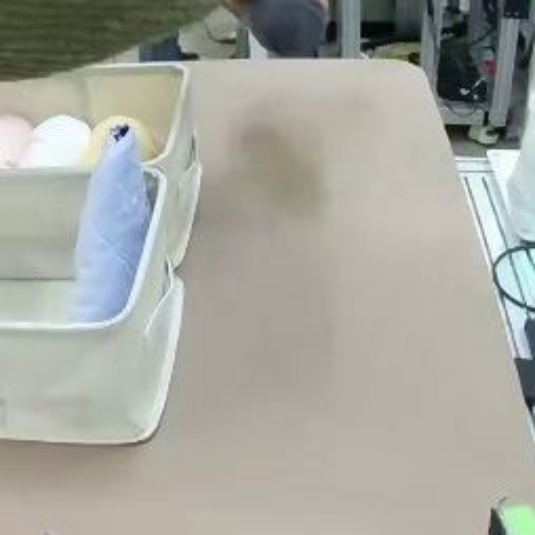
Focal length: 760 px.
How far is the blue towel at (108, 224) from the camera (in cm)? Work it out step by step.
Physical size ≈ 5.8 cm
Endpoints: (81, 219), (147, 233)
Size in the image = √((147 − 81)² + (233 − 219)²) = 67 px
Depth = focal length × physical size ÷ size in the image = 760 × 5.8 ÷ 67 = 65.8 cm
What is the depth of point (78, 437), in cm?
64.5
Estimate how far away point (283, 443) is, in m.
0.638
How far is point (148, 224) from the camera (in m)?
0.665
